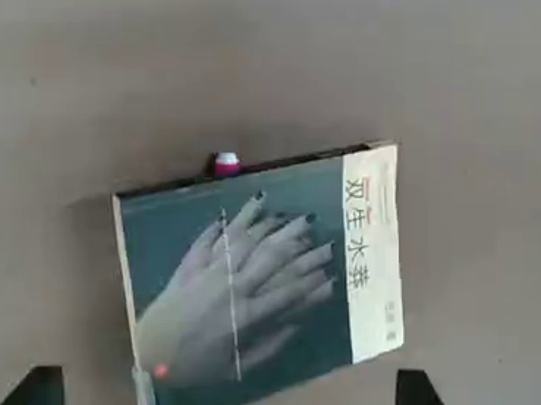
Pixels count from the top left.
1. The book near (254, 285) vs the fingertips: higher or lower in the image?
higher
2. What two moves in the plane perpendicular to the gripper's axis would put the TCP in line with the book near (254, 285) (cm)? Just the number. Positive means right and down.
(-0.2, 4.0)
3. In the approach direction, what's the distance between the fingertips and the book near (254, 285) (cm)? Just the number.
22.2
